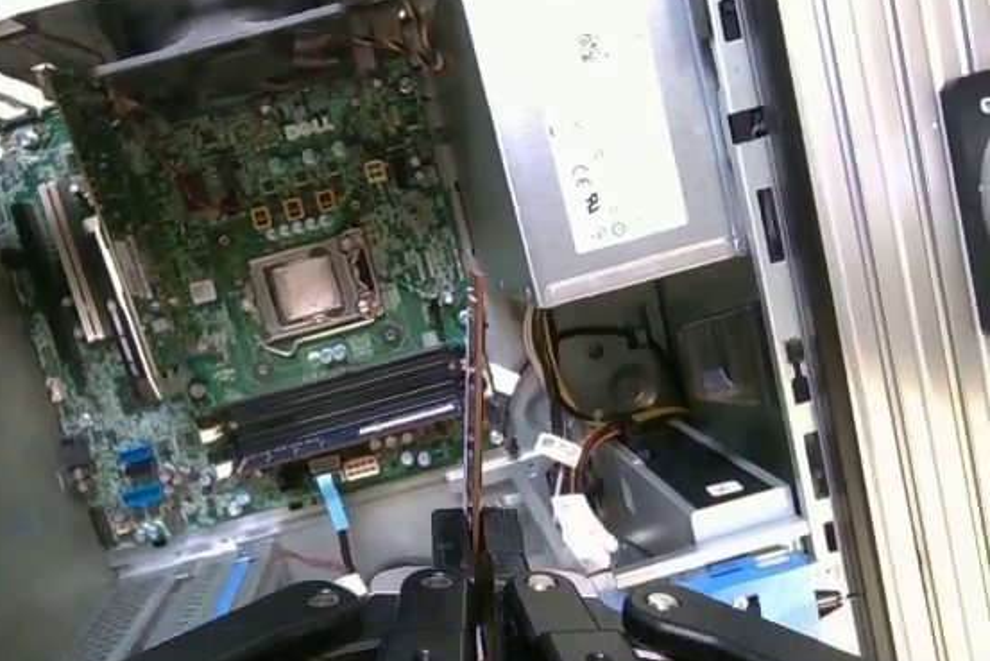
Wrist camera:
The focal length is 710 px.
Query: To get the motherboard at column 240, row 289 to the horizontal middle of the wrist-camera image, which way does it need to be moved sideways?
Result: Right.
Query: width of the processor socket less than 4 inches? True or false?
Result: True.
